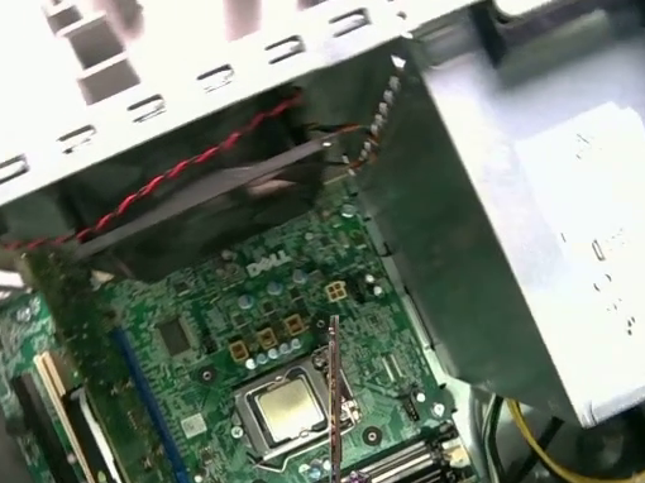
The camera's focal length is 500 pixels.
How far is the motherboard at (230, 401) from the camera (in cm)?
29.9
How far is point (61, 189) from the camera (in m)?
0.160
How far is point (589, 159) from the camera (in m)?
0.165
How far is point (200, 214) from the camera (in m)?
0.188
